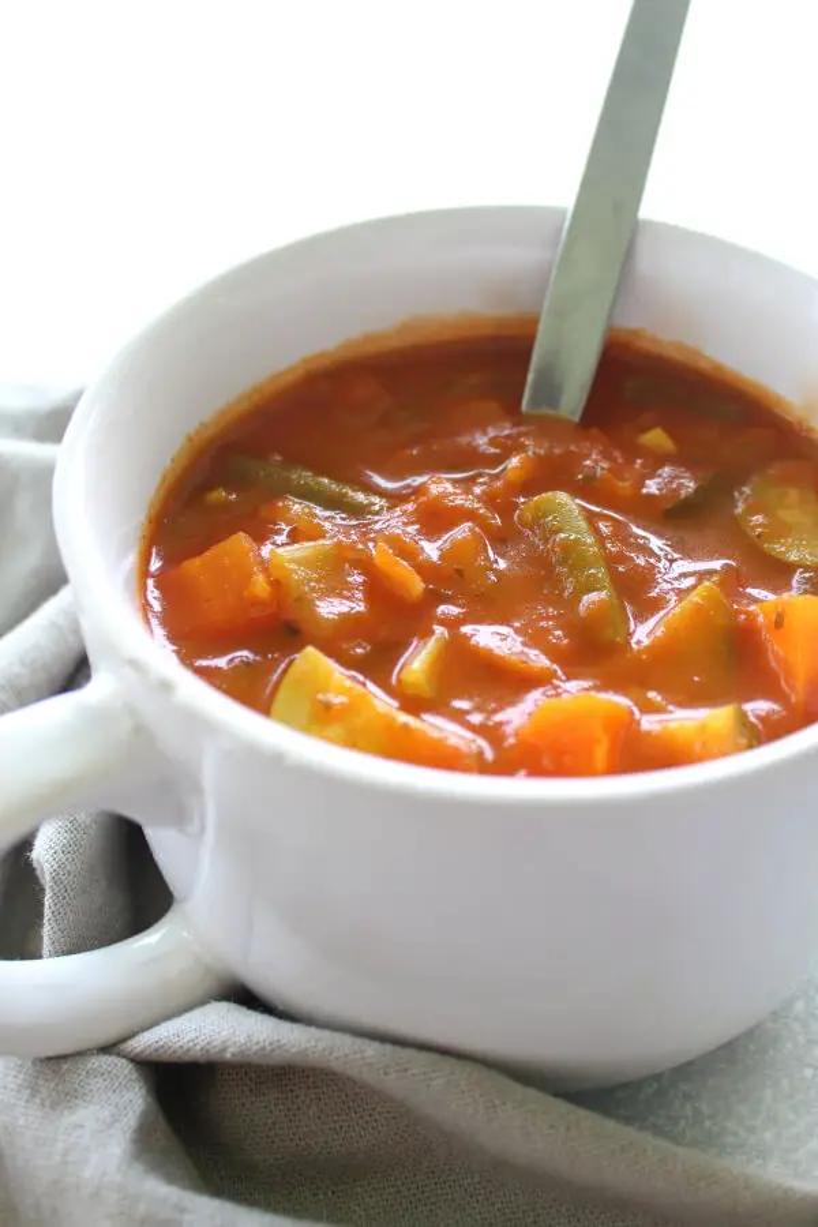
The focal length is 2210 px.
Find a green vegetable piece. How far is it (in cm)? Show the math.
Location: (304, 484)
Endpoints: (228, 462), (386, 509)
Apparent size = √((386 - 228)² + (509 - 462)²) = 165 px
Physical size ≈ 2.6 cm
Depth = focal length × physical size / apparent size = 2210 × 2.6 / 165 = 34.8 cm
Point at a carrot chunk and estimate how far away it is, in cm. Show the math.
Location: (220, 589)
Endpoints: (165, 606), (266, 576)
Apparent size = √((266 - 165)² + (606 - 576)²) = 105 px
Physical size ≈ 1.6 cm
Depth = focal length × physical size / apparent size = 2210 × 1.6 / 105 = 33.7 cm
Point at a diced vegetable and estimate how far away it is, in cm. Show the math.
Location: (363, 716)
Endpoints: (281, 683), (477, 765)
Apparent size = √((477 - 281)² + (765 - 683)²) = 212 px
Physical size ≈ 2.9 cm
Depth = focal length × physical size / apparent size = 2210 × 2.9 / 212 = 30.2 cm
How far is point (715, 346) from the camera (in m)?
0.38
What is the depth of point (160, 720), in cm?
28.0
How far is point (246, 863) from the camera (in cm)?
28.6
